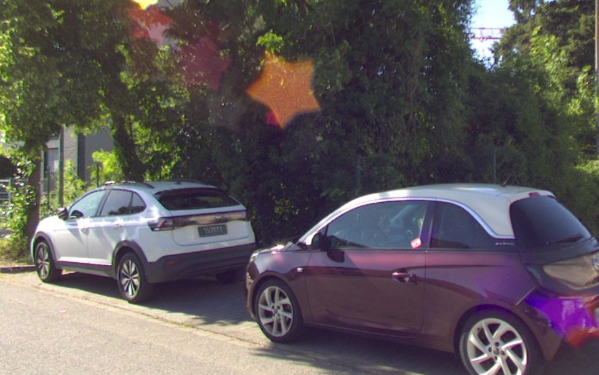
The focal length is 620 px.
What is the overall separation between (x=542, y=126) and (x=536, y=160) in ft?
3.65

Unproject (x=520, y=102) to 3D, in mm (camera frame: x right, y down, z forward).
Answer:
(5391, -2008, 14792)

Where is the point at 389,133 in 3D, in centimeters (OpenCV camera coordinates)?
(172, -100, 1169)

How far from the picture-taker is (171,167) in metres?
16.0

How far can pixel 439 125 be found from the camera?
1316cm

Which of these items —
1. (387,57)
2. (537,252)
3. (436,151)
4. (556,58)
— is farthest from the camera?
(556,58)

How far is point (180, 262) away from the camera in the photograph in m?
7.77

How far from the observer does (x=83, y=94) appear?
36.0 feet

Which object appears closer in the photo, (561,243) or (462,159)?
(561,243)

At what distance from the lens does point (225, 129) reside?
40.7 feet

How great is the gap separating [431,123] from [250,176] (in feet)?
13.1

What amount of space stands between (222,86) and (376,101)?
4.74 meters

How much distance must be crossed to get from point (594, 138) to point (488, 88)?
25.6 feet

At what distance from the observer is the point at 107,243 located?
8483mm

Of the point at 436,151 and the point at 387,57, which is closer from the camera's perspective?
the point at 387,57

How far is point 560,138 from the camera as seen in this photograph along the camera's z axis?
15.3 metres

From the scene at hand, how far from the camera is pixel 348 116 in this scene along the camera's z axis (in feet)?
36.4

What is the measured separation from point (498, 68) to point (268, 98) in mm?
7035

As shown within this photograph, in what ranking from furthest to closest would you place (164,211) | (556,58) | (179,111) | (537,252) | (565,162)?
(556,58)
(179,111)
(565,162)
(164,211)
(537,252)

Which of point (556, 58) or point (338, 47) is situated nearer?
point (338, 47)

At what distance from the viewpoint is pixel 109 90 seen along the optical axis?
11.5 m

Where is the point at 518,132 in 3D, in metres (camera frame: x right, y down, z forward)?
(5.28, -1.28, 14.59)

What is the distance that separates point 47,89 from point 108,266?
358 centimetres
